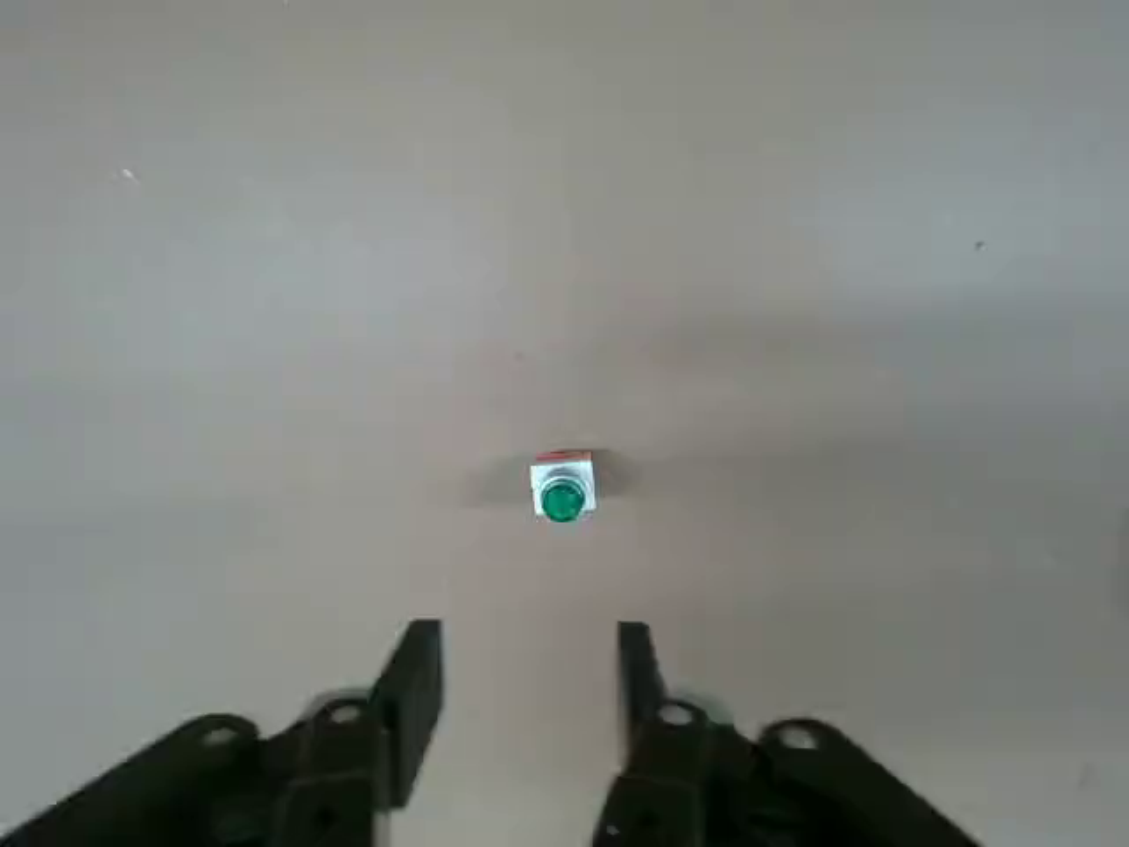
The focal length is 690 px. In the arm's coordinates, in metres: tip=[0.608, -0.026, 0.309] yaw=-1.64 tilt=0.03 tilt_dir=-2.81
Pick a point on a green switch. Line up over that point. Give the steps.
Green switch: pixel (565, 489)
Spot straight below the gripper: (557, 441)
Gap right in the image ~ 0.005 m
Gap up in the image ~ -0.017 m
Image right, in the arm's axes = (cos(yaw), sin(yaw)) = (cos(-1.64), sin(-1.64)) = (-0.069, -0.998)
Image up, in the arm's axes = (-sin(yaw), cos(yaw)) = (0.998, -0.069)
Move = gap right * image right + gap up * image up = 0.005 * (-0.069, -0.998) + (-0.017) * (0.998, -0.069) = (-0.017, -0.004) m
Goal = tip + move = (0.608, -0.026) + (-0.017, -0.004) = (0.591, -0.030) m
Length of the move = sqrt((-0.017)**2 + (-0.004)**2) = 0.017 m
Lined up before the move (within 0.02 m)? 0.017 < 0.02, so yes
